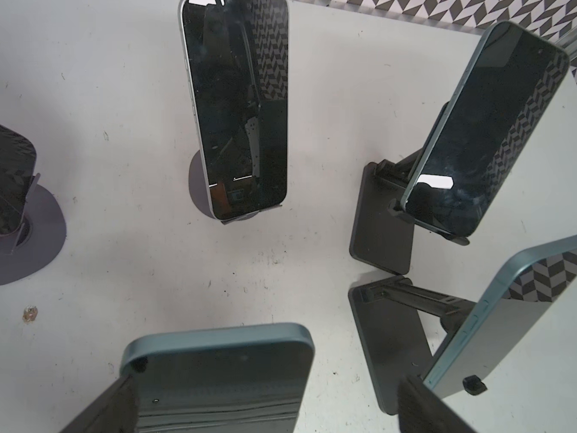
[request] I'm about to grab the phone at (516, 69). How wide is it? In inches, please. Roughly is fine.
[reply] Roughly 3 in
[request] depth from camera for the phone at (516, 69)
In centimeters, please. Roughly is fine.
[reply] Roughly 22 cm
